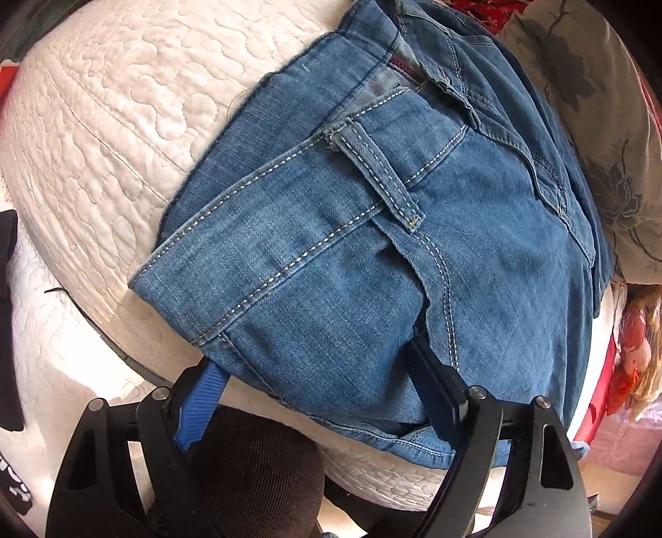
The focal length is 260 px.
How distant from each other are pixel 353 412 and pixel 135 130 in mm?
176

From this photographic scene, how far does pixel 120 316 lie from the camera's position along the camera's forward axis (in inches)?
4.51

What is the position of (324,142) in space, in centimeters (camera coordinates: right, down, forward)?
(0.2, -5.1, 9.2)

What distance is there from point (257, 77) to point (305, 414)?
16.7 cm

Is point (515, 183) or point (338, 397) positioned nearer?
point (338, 397)

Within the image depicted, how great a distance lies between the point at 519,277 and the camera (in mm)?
121

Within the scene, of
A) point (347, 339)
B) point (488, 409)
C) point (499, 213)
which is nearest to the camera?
point (488, 409)

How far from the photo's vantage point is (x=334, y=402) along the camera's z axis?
0.312ft

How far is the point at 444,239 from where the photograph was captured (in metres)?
0.103

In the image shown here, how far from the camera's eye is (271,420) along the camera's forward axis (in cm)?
15.5

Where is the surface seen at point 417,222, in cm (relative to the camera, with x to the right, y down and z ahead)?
(4.1, -2.1, 10.0)

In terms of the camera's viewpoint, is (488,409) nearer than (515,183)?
Yes

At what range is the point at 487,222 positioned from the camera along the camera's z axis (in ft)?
0.362

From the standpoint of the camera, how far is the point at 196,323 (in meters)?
0.091

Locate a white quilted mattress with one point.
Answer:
(107,124)

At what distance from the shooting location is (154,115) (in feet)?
0.302

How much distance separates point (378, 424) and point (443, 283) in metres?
0.080

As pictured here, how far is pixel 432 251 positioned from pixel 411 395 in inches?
2.61
